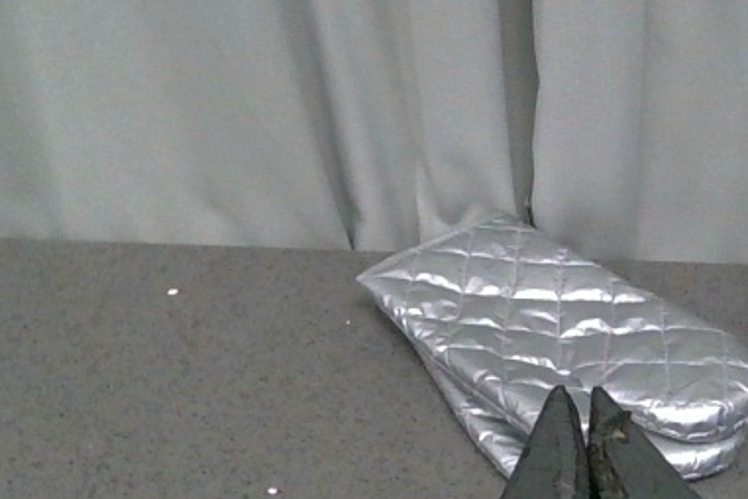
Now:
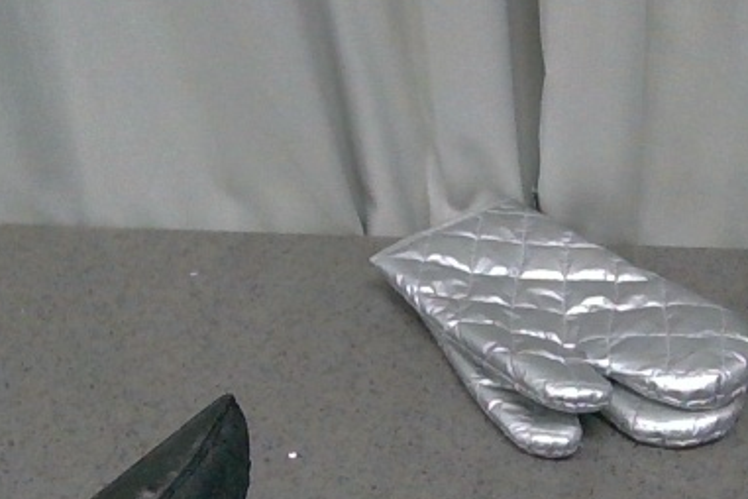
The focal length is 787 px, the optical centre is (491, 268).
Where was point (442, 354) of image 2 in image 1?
[431, 379]
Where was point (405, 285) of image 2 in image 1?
[392, 307]
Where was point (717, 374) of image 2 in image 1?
[719, 405]
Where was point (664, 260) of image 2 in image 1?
[662, 276]
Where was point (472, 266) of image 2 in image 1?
[462, 285]
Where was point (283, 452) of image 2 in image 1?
[263, 488]
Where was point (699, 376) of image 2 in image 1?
[701, 407]
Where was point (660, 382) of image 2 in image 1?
[660, 413]
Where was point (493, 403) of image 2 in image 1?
[484, 435]
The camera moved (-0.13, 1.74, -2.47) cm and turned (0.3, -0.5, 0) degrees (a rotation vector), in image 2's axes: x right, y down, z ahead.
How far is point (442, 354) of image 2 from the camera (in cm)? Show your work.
In image 1: (431, 379)
Lens distortion: small
Corrected for the turn = (431, 379) rotated by (-0.3, 0.5, 0) degrees = (438, 383)
Shift in y = 383 - 354 = 29 px
Pixels from centre = 383 - 268 = 115 px
Depth = (focal length × move down - pixels from centre × move ahead) / shift = (787 × 1.74 - 115 × (-2.47)) / 29 = (1369.38 - (-284.05)) / 29 = 1653.43 / 29 = 57.0 cm
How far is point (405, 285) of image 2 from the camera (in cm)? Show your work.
In image 1: (392, 307)
Lens distortion: small
Corrected for the turn = (392, 307) rotated by (-0.3, 0.5, 0) degrees = (399, 311)
Shift in y = 311 - 285 = 26 px
Pixels from centre = 311 - 268 = 43 px
Depth = (focal length × move down - pixels from centre × move ahead) / shift = (787 × 1.74 - 43 × (-2.47)) / 26 = (1369.38 - (-106.21)) / 26 = 1475.59 / 26 = 56.8 cm
